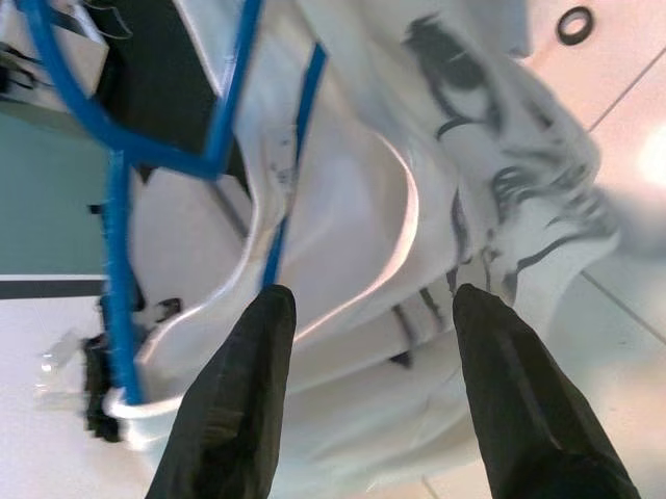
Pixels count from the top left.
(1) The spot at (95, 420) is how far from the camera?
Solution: 90.9 centimeters
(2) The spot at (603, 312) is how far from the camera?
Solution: 74.8 centimeters
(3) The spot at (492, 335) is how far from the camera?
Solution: 8.1 centimeters
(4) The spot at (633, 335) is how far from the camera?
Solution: 72.1 centimeters
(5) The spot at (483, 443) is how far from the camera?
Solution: 7.9 centimeters
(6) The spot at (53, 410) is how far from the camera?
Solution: 92.4 centimeters
